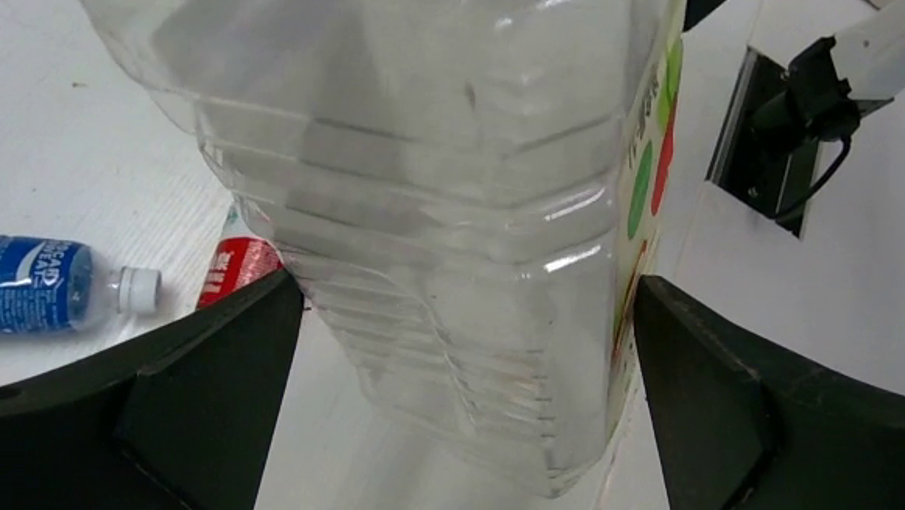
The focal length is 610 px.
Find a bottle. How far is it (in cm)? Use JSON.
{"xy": [56, 284], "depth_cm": 37.8}
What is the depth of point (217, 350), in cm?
10.6
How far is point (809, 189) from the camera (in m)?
0.68
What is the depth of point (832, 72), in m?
0.56
